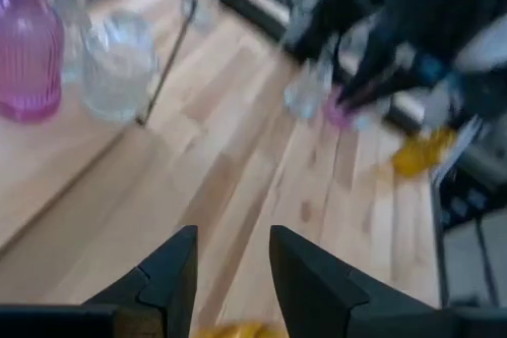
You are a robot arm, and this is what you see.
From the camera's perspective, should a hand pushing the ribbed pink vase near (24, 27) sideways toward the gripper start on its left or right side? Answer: Left
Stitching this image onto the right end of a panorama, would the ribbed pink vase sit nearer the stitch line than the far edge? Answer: Yes
